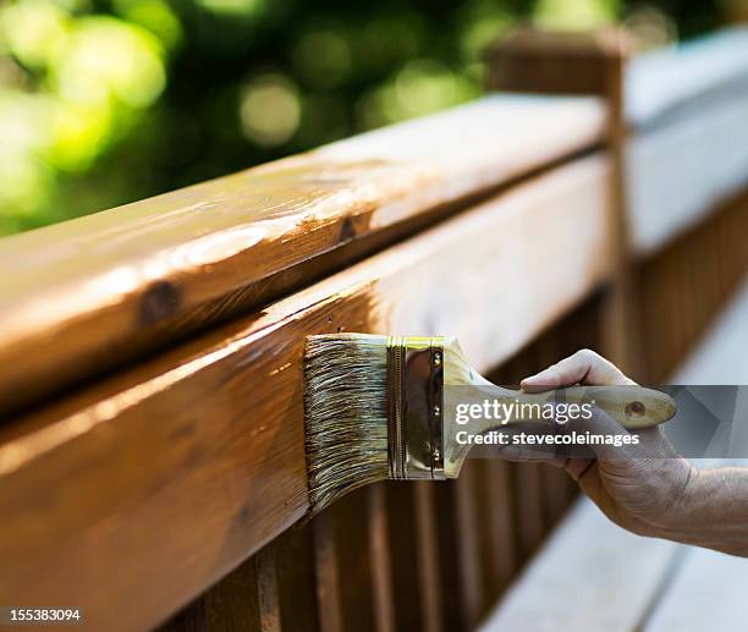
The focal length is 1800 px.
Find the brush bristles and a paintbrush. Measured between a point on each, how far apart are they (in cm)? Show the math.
Brush bristles: at (345, 415), depth ≈ 96.9 cm
Paintbrush: at (418, 407), depth ≈ 95.5 cm
Gap in the image plane ≈ 3.9 cm
Depth gap = 96.9 − 95.5 = 1.4 cm
Straight-line distance = √(gap in the image plane² + depth gap²) = √(3.9² + 1.4²) = 4.1 cm
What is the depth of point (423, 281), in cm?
110.2
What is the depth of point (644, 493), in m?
1.00
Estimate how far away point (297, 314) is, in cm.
95.0
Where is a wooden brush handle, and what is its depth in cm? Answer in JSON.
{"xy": [601, 396], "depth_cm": 94.3}
